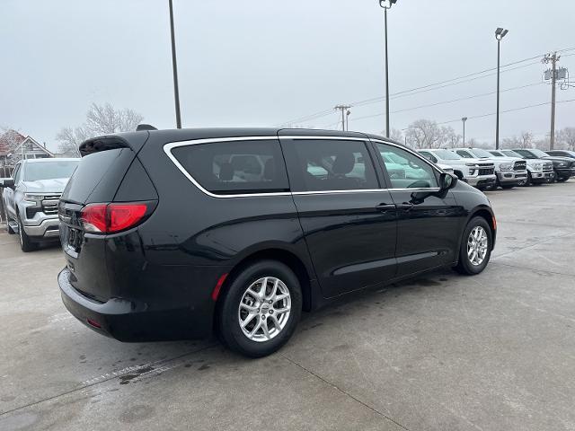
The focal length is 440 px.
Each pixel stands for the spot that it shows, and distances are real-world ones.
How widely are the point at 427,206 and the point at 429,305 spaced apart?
1.02 meters

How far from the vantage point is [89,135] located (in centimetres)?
5119

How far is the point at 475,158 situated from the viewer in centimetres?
1741

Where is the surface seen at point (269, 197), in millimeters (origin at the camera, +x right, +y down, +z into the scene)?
(-135, -142, 3391)

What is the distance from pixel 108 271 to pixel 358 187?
2243 mm

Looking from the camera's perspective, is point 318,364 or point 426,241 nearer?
point 318,364

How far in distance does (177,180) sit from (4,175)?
18357 millimetres

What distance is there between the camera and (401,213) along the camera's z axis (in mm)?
4277

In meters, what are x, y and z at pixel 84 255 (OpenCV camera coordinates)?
(-1.43, 0.28, 3.09)

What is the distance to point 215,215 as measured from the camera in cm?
307

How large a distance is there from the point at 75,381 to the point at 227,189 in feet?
5.85

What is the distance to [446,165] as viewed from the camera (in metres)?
16.8

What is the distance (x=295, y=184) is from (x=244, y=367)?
4.82ft

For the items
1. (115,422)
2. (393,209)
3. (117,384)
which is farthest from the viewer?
(393,209)

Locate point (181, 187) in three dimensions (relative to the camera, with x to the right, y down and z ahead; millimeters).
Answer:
(-727, -195, 3023)

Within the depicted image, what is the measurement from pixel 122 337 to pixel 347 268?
6.23 ft

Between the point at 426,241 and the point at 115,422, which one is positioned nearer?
the point at 115,422

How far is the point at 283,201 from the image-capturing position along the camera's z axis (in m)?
3.44

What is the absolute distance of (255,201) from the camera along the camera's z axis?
3.29m

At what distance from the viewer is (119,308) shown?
2.88 meters

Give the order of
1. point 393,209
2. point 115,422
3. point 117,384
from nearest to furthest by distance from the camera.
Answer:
point 115,422
point 117,384
point 393,209

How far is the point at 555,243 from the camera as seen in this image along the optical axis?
7.09 m

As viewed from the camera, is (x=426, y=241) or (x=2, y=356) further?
(x=426, y=241)
